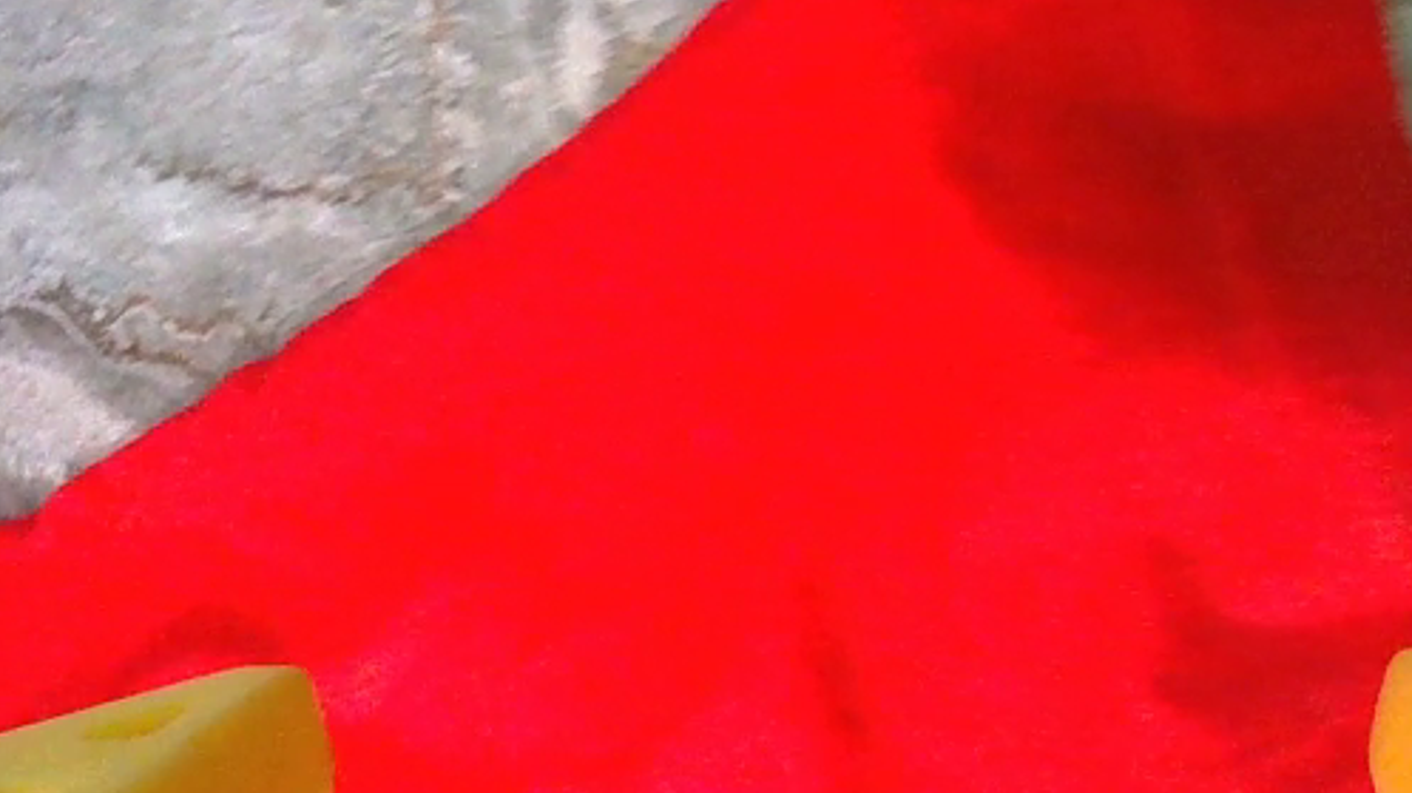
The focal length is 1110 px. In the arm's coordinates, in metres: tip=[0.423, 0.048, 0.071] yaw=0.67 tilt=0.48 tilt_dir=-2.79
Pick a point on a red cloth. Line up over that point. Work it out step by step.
Red cloth: at (870, 532)
Where the gripper would land: (1021, 483)
Offset right in the picture ≈ -0.023 m
Offset up in the picture ≈ -0.014 m
Picture right, in the arm's axes = (cos(yaw), sin(yaw)) = (cos(0.67), sin(0.67)) = (0.784, 0.621)
Picture up, in the arm's axes = (-sin(yaw), cos(yaw)) = (-0.621, 0.784)
Move = offset right × picture right + offset up × picture up = -0.023 × (0.784, 0.621) + (-0.014) × (-0.621, 0.784) = (-0.009, -0.025) m
Goal = tip + move = (0.423, 0.048) + (-0.009, -0.025) = (0.414, 0.023) m
Length of the move = √((-0.009)² + (-0.025)²) = 0.027 m
Lined up already (within 0.02 m)? 0.027 ≥ 0.02, so no
